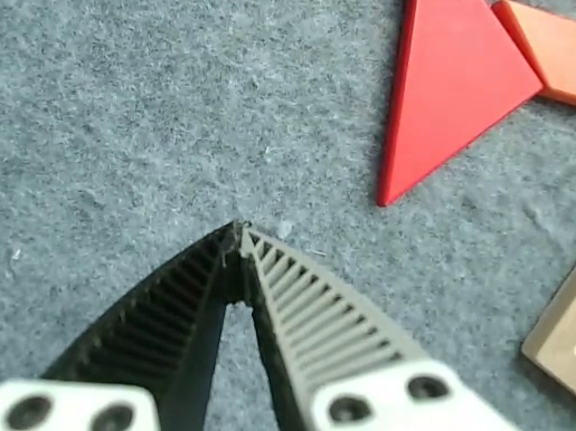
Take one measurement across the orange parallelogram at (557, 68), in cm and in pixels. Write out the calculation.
Actual size ≈ 2.7 cm
Opposite edges: (548, 97), (573, 20)
Size in the image = √((573 - 548)² + (97 - 20)²) = 81 px
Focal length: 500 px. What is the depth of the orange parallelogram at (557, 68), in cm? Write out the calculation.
Distance = focal length · actual size / size in the image = 500 · 2.7 / 81 = 16.7 cm
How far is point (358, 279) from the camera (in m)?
0.165
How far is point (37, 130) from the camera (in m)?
0.159
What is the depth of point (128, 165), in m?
0.160
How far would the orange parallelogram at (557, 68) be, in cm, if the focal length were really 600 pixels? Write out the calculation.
Distance = focal length · actual size / size in the image = 600 · 2.7 / 81 = 20.0 cm
